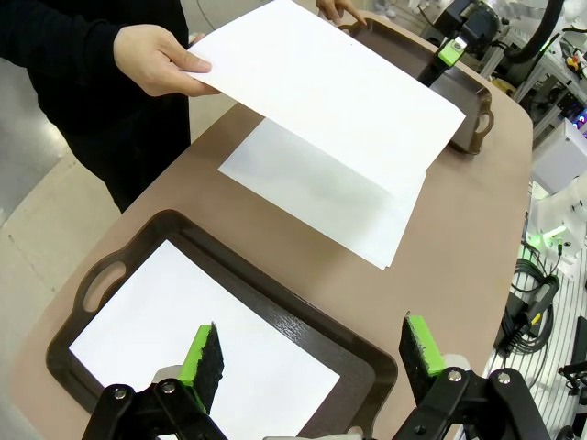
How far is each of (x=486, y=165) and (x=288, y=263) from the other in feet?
1.580

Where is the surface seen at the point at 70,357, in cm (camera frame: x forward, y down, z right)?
(34.5, 18.0, -29.5)

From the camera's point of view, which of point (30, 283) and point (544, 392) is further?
point (30, 283)

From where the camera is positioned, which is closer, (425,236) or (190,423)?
(190,423)

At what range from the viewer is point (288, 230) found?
1.570ft

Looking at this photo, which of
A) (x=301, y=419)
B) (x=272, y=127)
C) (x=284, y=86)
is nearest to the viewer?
(x=284, y=86)

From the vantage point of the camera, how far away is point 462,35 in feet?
1.177

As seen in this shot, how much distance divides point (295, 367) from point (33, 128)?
6.630 ft

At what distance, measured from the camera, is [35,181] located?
135.9cm

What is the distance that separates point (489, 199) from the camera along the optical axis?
57.6cm

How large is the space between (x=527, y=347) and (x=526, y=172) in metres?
0.410

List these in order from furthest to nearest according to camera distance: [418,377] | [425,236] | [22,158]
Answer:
[22,158] > [425,236] > [418,377]

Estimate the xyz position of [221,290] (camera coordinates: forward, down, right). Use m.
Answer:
(0.422, 0.088, -0.092)

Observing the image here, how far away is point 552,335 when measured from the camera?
24.66 inches

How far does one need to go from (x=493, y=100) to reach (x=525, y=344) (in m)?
0.626

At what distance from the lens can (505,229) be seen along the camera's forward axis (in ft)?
1.814

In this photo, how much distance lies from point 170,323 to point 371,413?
0.283 metres

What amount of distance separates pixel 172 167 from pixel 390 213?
353 millimetres

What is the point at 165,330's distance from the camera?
0.387 meters

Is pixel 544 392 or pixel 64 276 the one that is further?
pixel 64 276

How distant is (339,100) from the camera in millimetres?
352

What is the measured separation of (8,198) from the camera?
1.289m

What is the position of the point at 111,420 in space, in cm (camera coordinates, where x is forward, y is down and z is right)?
(7.5, 5.8, -5.3)
